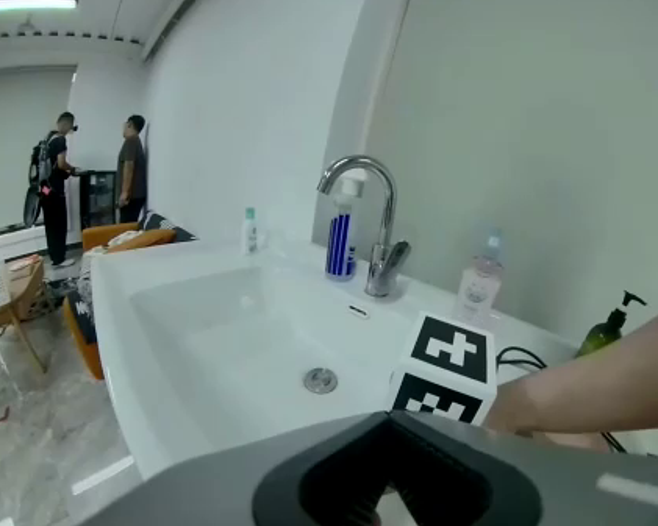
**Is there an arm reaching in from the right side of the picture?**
Yes, there is.

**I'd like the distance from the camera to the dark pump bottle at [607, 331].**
The dark pump bottle at [607, 331] sits about 7.4 in away.

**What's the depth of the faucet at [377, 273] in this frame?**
Approximately 17.8 in.

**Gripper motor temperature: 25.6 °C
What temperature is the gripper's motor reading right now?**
The gripper motor is at 25.6 °C.

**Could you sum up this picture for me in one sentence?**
A gripper-mounted camera looks over a white sink with a chrome faucet and several bottles, while two people stand in the background of the room.

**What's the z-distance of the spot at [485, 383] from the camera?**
That's 4.2 in.

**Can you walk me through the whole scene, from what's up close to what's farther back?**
Up close, a grey and black gripper device sits at the bottom edge, next to a white cube with black-and-white square markers and a bare arm. Behind them is a white basin with a curved metal tap and a few bottles along its rim. Farther back on the left, two people stand near a dark cabinet, with some orange seating and a grey floor in front of them.

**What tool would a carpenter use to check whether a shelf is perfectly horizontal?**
A spirit level.

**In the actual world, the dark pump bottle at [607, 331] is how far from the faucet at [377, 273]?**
That's roughly 16.3 in.

